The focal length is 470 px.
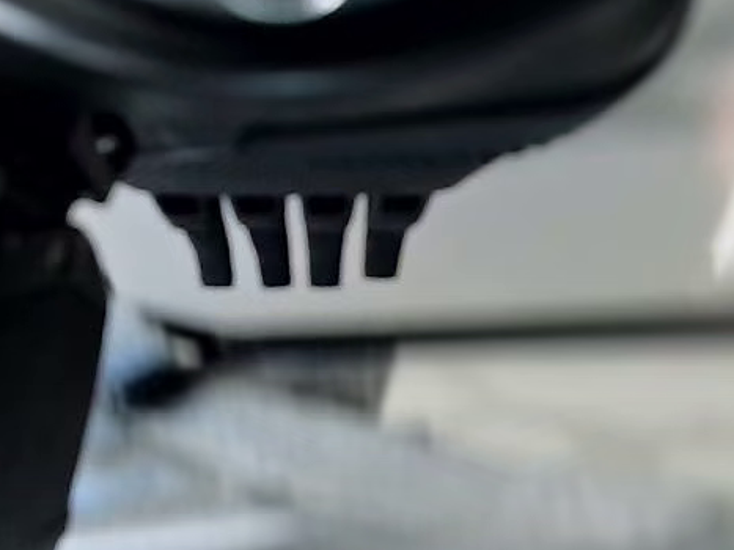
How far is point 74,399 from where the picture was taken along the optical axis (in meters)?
0.066

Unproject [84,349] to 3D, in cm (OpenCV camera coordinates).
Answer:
(-4.1, 1.1, 6.5)

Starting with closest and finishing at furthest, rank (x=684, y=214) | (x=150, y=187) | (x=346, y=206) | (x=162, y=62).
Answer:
(x=162, y=62) < (x=150, y=187) < (x=346, y=206) < (x=684, y=214)

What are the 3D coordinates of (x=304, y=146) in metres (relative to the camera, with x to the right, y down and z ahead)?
(-0.009, -0.017, 0.064)

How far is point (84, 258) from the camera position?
0.063 m

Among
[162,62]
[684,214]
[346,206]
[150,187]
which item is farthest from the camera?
[684,214]

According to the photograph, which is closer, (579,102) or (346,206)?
(579,102)

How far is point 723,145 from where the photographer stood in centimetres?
20.6

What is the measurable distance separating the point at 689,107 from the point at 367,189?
168mm

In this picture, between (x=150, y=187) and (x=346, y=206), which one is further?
(x=346, y=206)

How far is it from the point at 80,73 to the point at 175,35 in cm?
1.1

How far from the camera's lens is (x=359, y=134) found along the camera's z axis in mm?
63

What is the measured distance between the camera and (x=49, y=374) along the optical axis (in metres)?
0.060

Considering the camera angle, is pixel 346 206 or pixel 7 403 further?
pixel 346 206

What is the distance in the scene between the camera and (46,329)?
0.058 m

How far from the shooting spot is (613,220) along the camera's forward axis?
235 millimetres

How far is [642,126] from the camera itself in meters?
0.197

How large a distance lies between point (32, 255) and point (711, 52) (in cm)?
21.0

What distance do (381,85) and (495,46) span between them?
0.041ft

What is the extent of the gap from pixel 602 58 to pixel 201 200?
7.4 centimetres

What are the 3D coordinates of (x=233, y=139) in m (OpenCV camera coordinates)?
(-0.017, -0.017, 0.061)

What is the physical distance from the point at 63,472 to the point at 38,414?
0.045ft

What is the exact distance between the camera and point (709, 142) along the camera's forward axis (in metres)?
0.205
